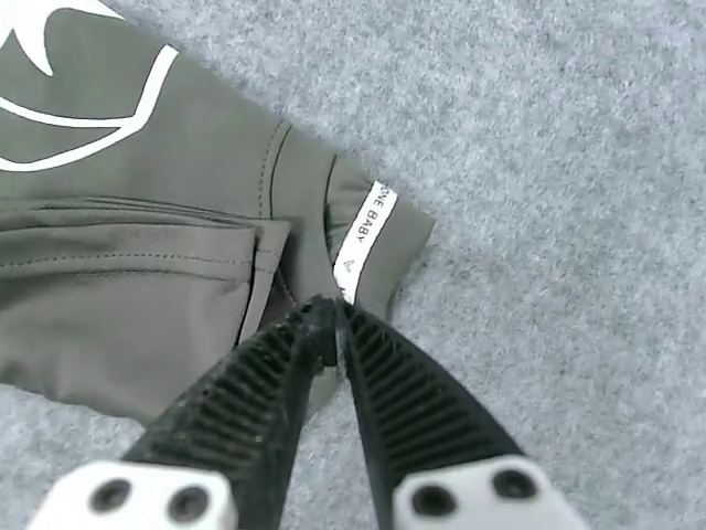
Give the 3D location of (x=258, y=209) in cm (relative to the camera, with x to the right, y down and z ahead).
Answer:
(-3.4, -1.9, 19.2)

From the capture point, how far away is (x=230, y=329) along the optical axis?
0.601 feet

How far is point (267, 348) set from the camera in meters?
0.11

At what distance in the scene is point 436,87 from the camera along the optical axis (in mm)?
209

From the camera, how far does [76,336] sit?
17.9 cm

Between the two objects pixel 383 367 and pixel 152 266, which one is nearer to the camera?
pixel 383 367

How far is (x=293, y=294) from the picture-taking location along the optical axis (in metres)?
0.19

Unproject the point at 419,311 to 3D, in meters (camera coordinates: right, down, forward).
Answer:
(0.032, 0.023, 0.216)

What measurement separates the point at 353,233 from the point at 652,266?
0.493 ft

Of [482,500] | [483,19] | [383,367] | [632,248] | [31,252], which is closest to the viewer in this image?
[482,500]

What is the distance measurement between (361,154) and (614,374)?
15.9 cm

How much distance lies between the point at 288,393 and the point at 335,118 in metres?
0.13

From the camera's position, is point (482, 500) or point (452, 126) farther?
point (452, 126)

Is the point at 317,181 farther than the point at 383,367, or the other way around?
the point at 317,181

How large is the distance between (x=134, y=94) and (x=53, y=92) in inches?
1.09

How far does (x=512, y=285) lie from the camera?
8.80 inches

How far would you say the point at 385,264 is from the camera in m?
0.20

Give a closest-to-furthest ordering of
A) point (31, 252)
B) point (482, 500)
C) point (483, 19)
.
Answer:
point (482, 500) < point (31, 252) < point (483, 19)

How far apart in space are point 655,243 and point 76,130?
25.4cm

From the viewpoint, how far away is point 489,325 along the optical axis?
223 mm

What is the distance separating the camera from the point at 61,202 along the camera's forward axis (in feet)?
0.59

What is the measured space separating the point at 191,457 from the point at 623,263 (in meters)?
0.22

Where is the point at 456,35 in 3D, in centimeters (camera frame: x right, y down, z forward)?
(4.5, -9.2, 20.9)
